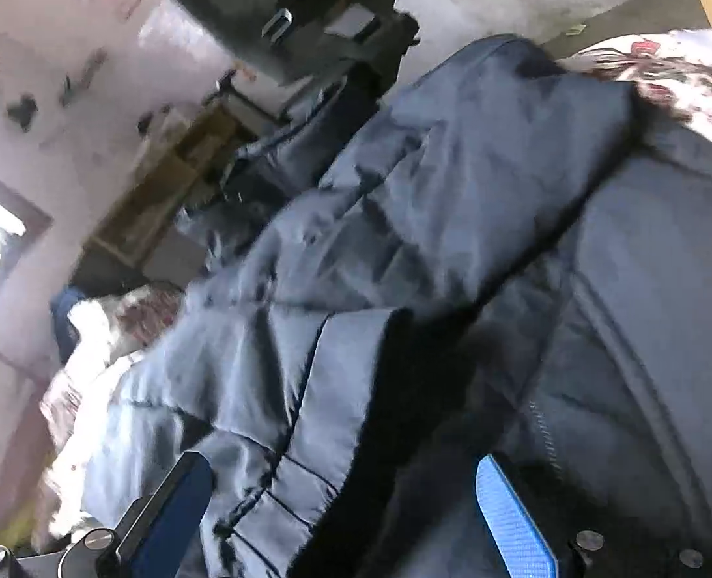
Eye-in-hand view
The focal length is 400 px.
> Depth of pixel (x=270, y=145) from the viewer?
a: 21.0 centimetres
b: 35.8 centimetres
c: 61.3 centimetres
d: 104.7 centimetres
b
> Distance, pixel (x=259, y=207) to pixel (x=192, y=36)?
a: 108.8 centimetres
b: 163.2 centimetres
c: 72.5 centimetres
b
> Which is nearer to us in this shot, pixel (x=21, y=327) or pixel (x=259, y=207)?
a: pixel (x=259, y=207)
b: pixel (x=21, y=327)
a
> Tell me the distance from the viewpoint to pixel (x=192, y=36).
a: 74.2 centimetres
b: 144.4 centimetres
b
